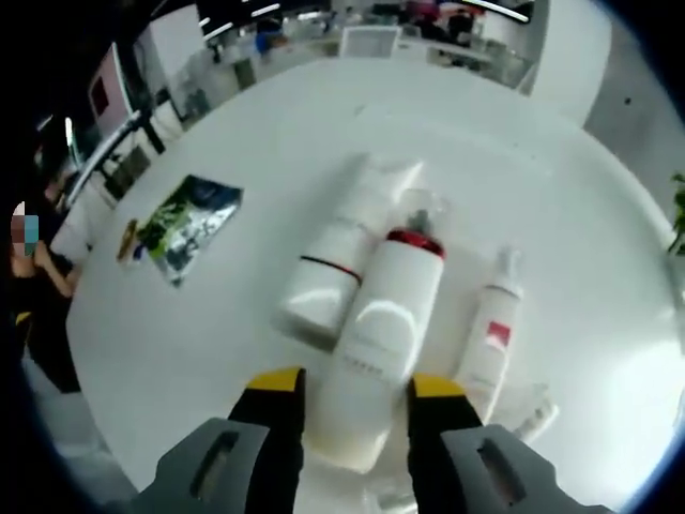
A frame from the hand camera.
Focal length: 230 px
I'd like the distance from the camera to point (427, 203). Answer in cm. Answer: About 18.5 cm.
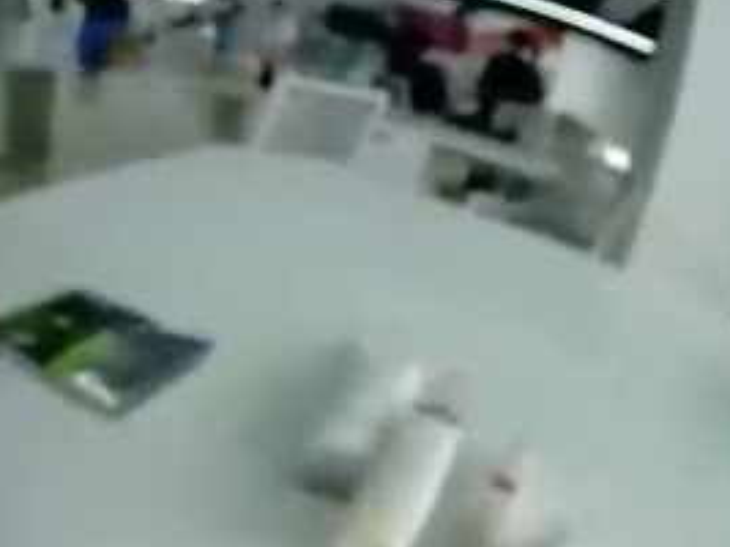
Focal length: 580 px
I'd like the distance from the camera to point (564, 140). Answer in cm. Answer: About 389.4 cm.
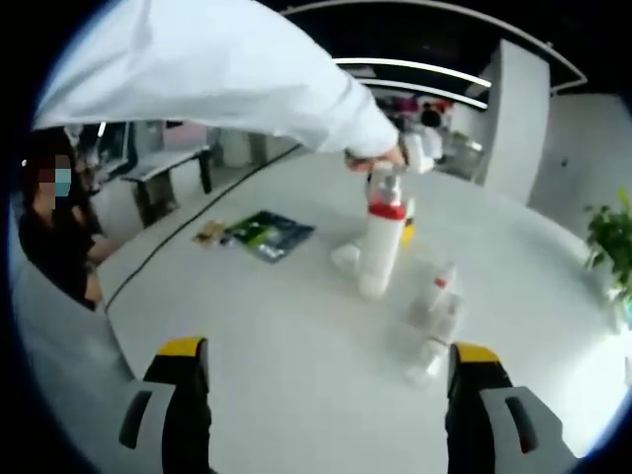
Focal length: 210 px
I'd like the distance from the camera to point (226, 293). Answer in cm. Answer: About 25.8 cm.
